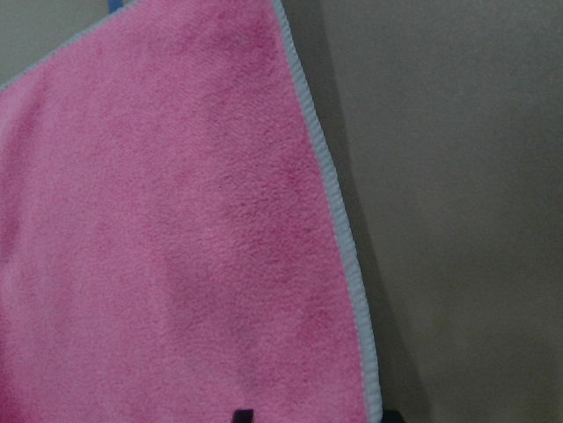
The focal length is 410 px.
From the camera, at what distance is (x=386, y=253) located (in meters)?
0.154

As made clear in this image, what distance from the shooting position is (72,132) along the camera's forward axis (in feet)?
0.757

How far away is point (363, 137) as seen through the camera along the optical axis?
0.519ft

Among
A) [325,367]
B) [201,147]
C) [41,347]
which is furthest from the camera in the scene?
[41,347]

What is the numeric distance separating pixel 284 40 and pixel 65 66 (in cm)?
14.2

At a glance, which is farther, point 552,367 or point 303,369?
point 303,369

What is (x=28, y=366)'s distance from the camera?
0.245m

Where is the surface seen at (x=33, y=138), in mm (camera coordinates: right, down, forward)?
(-151, -43, 247)

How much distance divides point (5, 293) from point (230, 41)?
0.216 metres

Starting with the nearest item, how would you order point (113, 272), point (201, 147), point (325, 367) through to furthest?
1. point (325, 367)
2. point (201, 147)
3. point (113, 272)

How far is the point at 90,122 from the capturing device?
8.81 inches

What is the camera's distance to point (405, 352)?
0.151 metres

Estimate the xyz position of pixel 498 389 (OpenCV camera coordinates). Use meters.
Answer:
(0.074, 0.061, 0.138)

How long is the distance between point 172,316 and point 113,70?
0.132 meters

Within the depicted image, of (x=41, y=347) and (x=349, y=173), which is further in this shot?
(x=41, y=347)

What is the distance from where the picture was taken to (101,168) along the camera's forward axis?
21.8cm

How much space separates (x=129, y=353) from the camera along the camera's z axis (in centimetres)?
20.5

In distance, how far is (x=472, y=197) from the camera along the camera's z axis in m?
0.141

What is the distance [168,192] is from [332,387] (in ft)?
0.375

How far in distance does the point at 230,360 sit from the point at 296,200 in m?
0.076

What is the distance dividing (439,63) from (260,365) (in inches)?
5.43

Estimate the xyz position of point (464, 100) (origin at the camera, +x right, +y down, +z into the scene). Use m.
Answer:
(0.064, -0.038, 0.143)

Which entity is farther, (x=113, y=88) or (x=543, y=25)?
(x=113, y=88)
